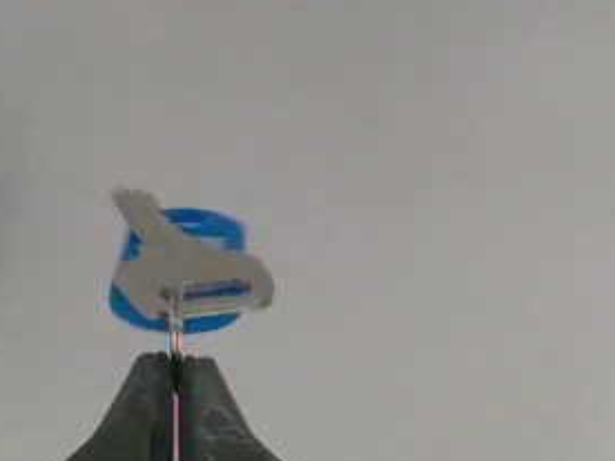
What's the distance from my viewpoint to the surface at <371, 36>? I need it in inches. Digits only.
9.5
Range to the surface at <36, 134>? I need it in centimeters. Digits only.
24.9
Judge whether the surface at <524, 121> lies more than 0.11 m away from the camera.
yep
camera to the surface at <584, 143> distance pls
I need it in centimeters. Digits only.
24.2
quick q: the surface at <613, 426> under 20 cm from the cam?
nope
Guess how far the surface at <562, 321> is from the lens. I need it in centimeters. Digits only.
24.7
